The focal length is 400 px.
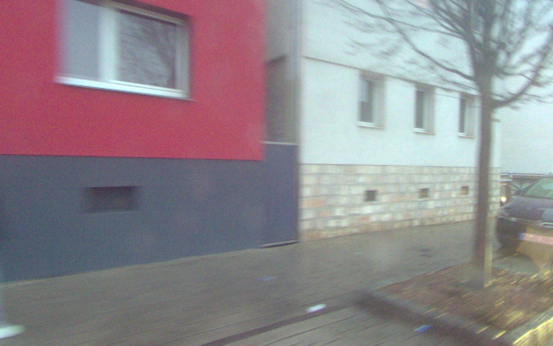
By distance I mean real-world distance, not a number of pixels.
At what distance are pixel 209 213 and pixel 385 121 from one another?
473 centimetres

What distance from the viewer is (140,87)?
5597 mm

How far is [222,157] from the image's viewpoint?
629cm

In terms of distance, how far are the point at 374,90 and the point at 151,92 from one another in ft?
17.7

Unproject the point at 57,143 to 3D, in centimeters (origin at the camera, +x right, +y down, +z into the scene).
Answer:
(-265, -35, 475)

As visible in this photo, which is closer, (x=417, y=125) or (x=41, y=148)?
(x=41, y=148)

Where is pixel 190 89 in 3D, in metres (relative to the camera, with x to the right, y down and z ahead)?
(-1.29, -1.20, 5.90)

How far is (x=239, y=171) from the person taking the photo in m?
6.48

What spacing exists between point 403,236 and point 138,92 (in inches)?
237

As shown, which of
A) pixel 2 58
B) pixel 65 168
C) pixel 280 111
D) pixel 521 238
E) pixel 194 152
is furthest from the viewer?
pixel 280 111

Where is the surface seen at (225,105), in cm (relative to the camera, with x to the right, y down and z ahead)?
(-82, -104, 629)

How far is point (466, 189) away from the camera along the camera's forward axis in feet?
35.7

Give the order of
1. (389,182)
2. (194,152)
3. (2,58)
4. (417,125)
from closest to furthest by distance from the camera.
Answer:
1. (2,58)
2. (194,152)
3. (389,182)
4. (417,125)

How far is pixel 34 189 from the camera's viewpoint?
4625mm

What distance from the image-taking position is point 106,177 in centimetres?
512

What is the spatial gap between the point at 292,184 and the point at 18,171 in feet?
14.3

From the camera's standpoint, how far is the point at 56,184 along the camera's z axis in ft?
15.6

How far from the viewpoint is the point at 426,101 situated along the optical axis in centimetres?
1012

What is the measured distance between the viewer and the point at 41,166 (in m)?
4.65

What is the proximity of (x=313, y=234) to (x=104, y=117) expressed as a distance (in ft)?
14.1

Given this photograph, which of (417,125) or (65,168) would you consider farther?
(417,125)

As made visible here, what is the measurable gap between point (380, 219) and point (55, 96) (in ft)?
21.9

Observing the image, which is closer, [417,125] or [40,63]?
[40,63]
